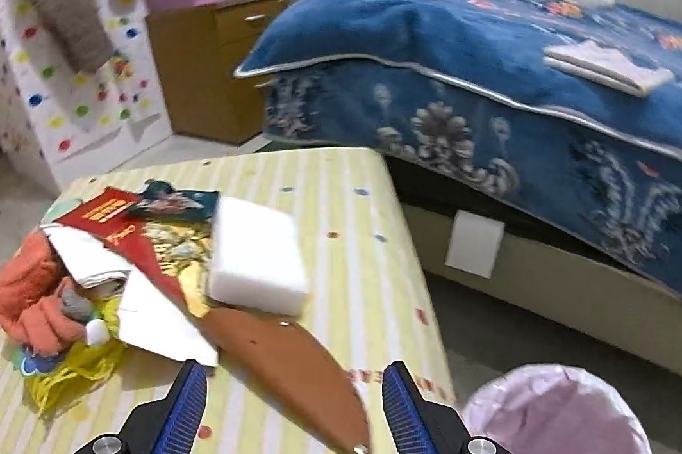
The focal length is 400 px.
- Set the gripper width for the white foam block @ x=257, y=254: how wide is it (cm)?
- roughly 7 centimeters
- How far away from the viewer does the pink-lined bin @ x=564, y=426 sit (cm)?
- Looks like 40 centimeters.
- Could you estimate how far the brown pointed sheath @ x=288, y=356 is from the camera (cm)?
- Looks like 25 centimeters.
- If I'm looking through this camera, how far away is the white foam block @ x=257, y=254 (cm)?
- Its depth is about 29 centimeters.
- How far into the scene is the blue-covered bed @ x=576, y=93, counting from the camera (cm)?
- Close to 35 centimeters.
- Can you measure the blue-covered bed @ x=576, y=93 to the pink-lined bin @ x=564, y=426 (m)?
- Somewhere around 0.42 meters.
